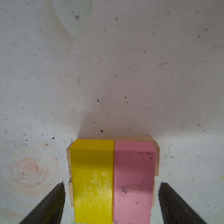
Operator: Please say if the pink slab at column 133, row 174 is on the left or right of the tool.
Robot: Right
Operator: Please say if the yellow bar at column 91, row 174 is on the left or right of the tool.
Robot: Left
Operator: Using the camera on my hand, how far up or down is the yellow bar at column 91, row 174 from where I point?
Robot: 1.4 centimeters up
